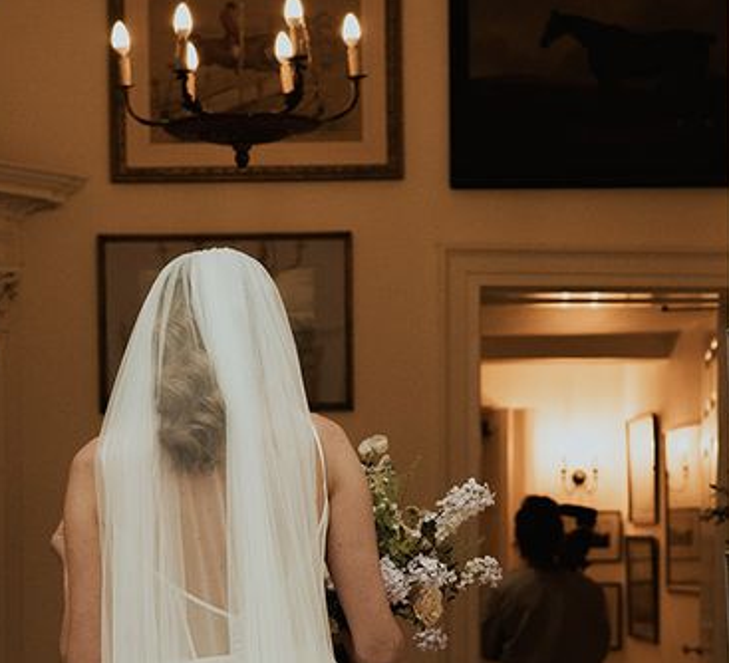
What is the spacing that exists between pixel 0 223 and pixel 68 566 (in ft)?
15.2

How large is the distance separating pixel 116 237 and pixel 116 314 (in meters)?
0.34

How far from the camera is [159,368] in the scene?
4.10m

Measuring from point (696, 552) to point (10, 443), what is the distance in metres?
4.81

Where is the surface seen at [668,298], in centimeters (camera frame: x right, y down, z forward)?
(137, -15, 914)

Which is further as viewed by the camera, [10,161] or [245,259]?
[10,161]

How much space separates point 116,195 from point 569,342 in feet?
17.4

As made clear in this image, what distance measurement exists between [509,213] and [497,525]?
5729 millimetres

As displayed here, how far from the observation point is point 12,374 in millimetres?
8670

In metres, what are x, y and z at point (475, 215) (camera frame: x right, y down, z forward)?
(0.49, -0.51, 9.02)

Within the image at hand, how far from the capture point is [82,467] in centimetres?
414

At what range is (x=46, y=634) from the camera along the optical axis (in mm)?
8714

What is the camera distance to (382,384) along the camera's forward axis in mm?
8970

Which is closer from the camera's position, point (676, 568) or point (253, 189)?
point (253, 189)

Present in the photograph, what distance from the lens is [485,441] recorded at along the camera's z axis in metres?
14.6

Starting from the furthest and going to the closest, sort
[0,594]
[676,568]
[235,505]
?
1. [676,568]
2. [0,594]
3. [235,505]

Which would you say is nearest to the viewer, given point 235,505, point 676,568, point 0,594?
point 235,505

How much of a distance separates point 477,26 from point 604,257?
1165 mm

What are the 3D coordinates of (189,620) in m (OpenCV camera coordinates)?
(-0.35, 0.58, 4.06)

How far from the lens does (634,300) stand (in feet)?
30.7

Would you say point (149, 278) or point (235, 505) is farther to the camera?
point (149, 278)

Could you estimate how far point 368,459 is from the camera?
505 centimetres

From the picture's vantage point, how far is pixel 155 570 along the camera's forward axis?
13.1 ft
